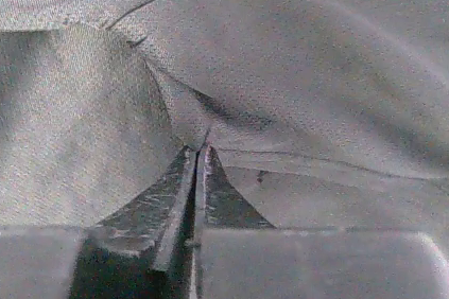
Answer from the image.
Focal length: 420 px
aligned with the cloth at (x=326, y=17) within 3.2 cm? Reply YES or NO.

NO

How far past the fingertips, in the pointing direction, is the cloth in cm?

3.3 cm

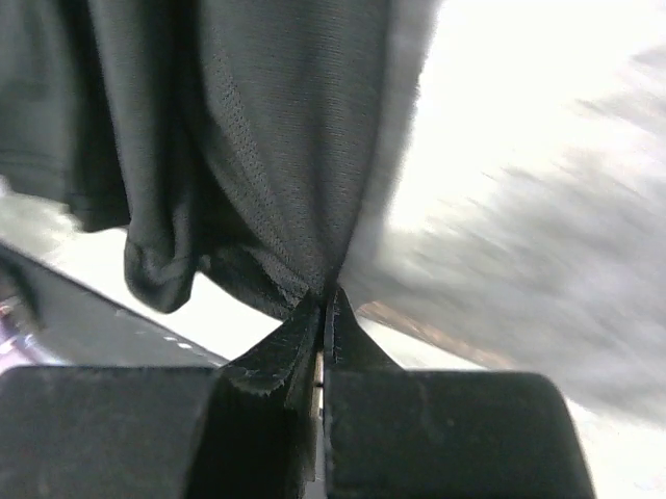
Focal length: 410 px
How far past the fingertips, in the pointing direction, is the black cloth at (x=209, y=124) in cm?

3.3 cm

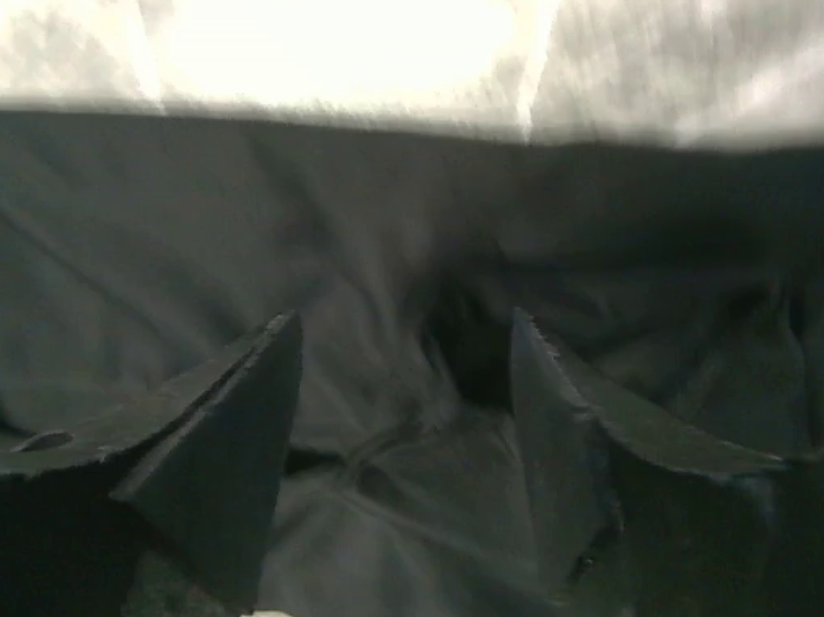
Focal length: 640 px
How far past the fingertips, in the pointing direction, is the black cloth at (x=82, y=254) in cm?

7.9 cm

